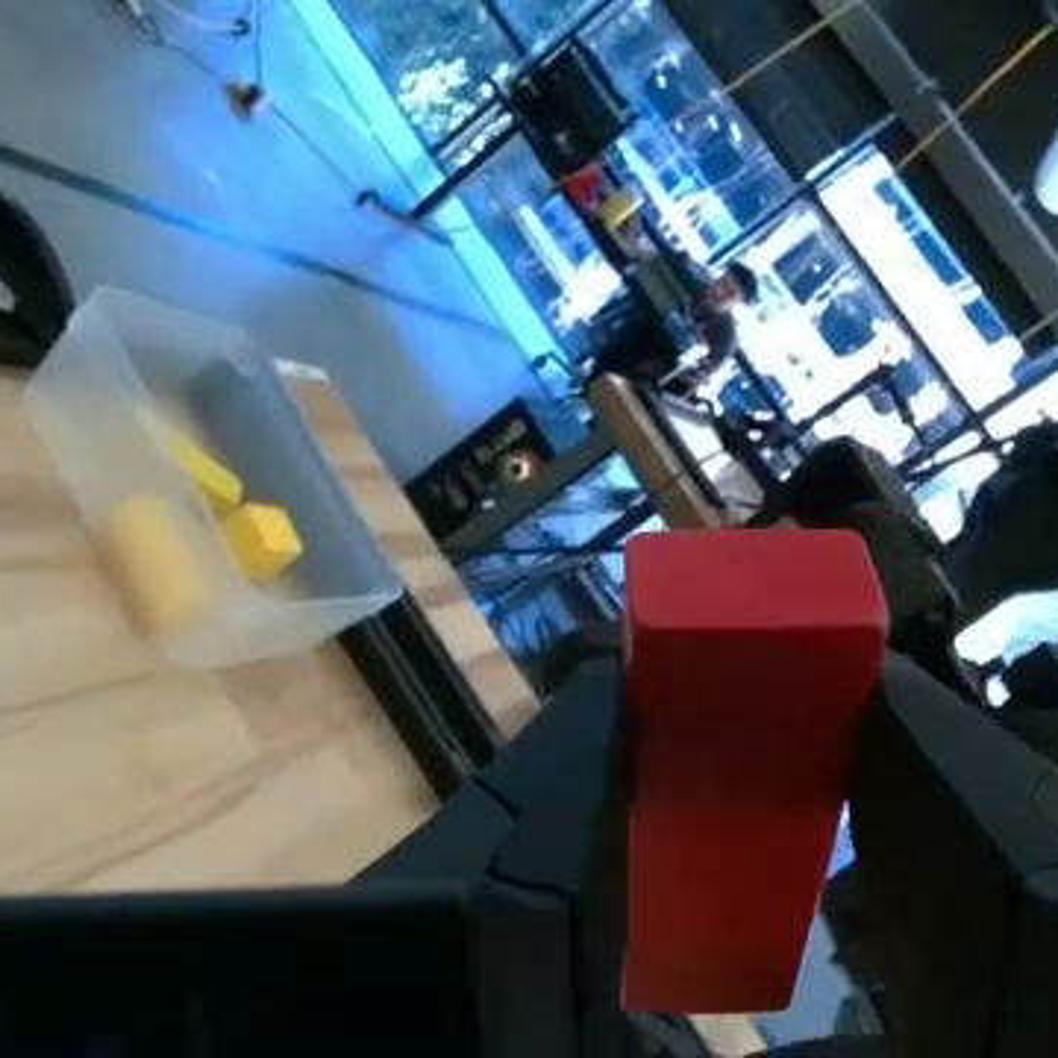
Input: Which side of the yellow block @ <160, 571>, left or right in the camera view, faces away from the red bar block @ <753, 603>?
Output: left
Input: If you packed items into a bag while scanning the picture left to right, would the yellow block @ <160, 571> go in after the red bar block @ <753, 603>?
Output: no
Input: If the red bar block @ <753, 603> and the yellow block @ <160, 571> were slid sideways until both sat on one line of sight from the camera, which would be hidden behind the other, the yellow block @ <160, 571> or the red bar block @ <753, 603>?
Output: the yellow block
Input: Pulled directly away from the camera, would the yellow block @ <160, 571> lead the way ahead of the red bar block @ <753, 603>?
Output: yes
